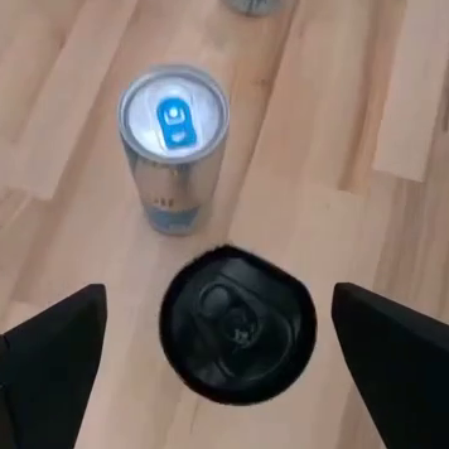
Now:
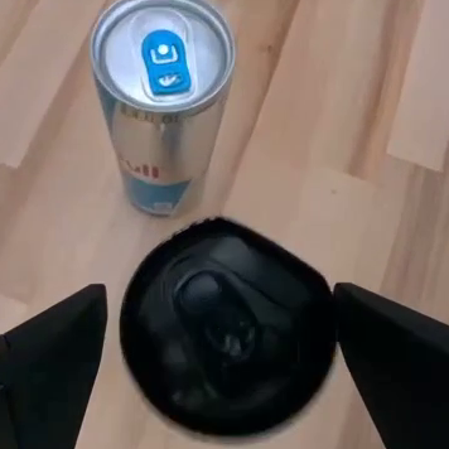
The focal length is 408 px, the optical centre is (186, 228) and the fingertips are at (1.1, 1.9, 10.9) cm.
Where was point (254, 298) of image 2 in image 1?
[255, 303]
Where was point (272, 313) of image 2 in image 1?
[270, 313]
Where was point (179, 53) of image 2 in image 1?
[186, 114]
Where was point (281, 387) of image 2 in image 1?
[278, 366]
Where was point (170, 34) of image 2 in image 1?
[178, 100]
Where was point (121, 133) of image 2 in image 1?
[143, 176]
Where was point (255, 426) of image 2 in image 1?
[261, 396]
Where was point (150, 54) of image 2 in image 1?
[164, 117]
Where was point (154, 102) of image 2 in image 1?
[168, 155]
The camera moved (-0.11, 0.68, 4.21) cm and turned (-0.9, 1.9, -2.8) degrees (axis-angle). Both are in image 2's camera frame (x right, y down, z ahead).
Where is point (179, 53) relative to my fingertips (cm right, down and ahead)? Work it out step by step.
Match in image 1: (186, 114)
Lens distortion: small
With the camera's turn undone = (186, 114) rotated by (0.9, -1.9, 2.8) degrees = (178, 107)
Disparity in y = 107 - 53 = 54 px
Pixels from centre = 107 - 228 = -121 px
Depth = (focal length * move down - pixels from centre * move ahead) / disparity = (408 * 0.68 - (-121) * 4.21) / 54 = (277.44 - (-509.41)) / 54 = 786.85 / 54 = 14.6 cm
Right of the camera = (x - centre x) * depth / focal length = (179 - 186) * 14.6 / 408 = -0.3 cm
Down from the camera = (y - centre y) * depth / focal length = (53 - 228) * 14.6 / 408 = -6.3 cm
Offset = (right, down, depth) - fingertips = (-0.3, -6.3, 14.6) - (1.1, 1.9, 10.9) = (-1.4, -8.2, 3.7) cm
If I closed now, would that point be between the fingertips? no
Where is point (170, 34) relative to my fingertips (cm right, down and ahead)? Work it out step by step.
Match in image 1: (178, 100)
Lens distortion: small
With the camera's turn undone = (178, 100) rotated by (0.9, -1.9, 2.8) degrees = (171, 92)
Disparity in y = 92 - 34 = 58 px
Pixels from centre = 92 - 228 = -136 px
Depth = (focal length * move down - pixels from centre * move ahead) / disparity = (408 * 0.68 - (-136) * 4.21) / 58 = (277.44 - (-572.56)) / 58 = 850 / 58 = 14.7 cm
Right of the camera = (x - centre x) * depth / focal length = (170 - 186) * 14.7 / 408 = -0.6 cm
Down from the camera = (y - centre y) * depth / focal length = (34 - 228) * 14.7 / 408 = -7.0 cm
Offset = (right, down, depth) - fingertips = (-0.6, -7.0, 14.7) - (1.1, 1.9, 10.9) = (-1.7, -8.9, 3.8) cm
If I closed now, would that point be between the fingertips? no
